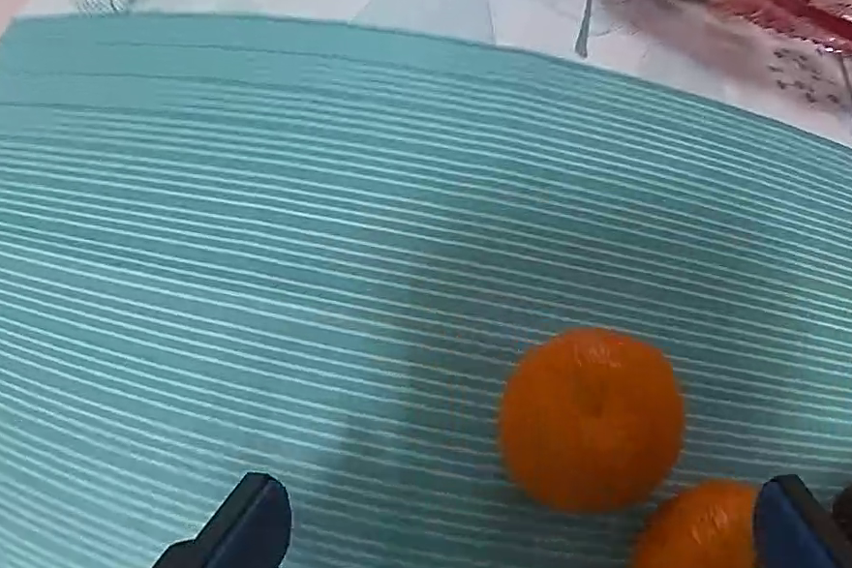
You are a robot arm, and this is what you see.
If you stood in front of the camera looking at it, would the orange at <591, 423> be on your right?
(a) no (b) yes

(a)

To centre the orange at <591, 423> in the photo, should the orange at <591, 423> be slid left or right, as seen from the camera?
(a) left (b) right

(a)

